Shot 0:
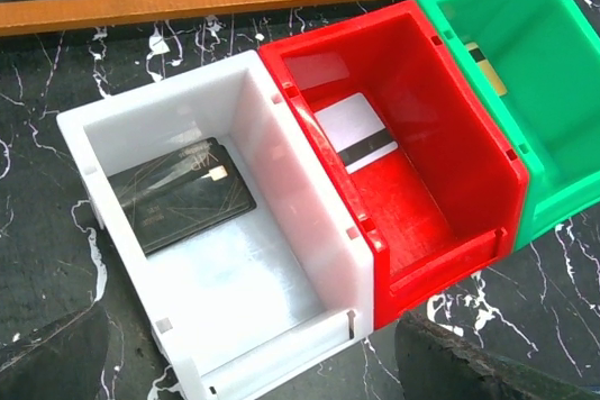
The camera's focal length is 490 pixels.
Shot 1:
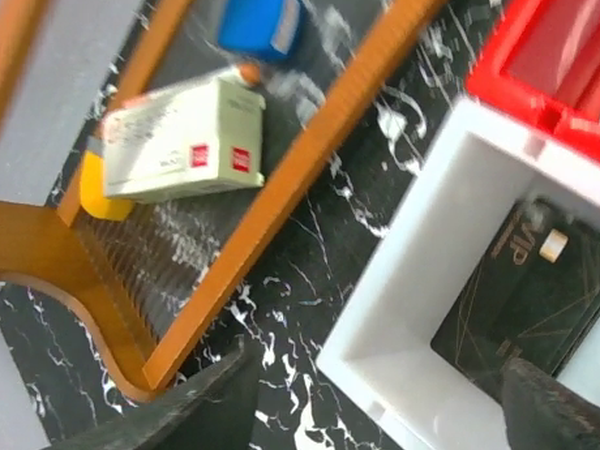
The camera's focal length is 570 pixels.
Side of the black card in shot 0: left.
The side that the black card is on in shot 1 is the right.
